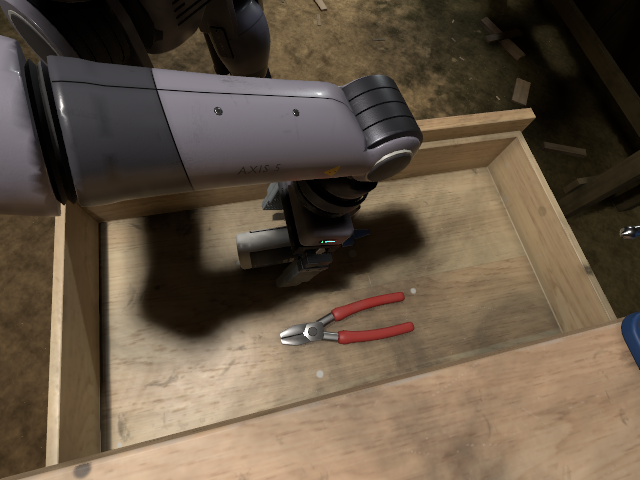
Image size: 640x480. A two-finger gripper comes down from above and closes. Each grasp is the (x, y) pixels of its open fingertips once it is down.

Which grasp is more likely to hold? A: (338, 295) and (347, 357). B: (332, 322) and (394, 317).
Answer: A

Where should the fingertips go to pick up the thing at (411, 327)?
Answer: [[340, 298], [352, 353]]

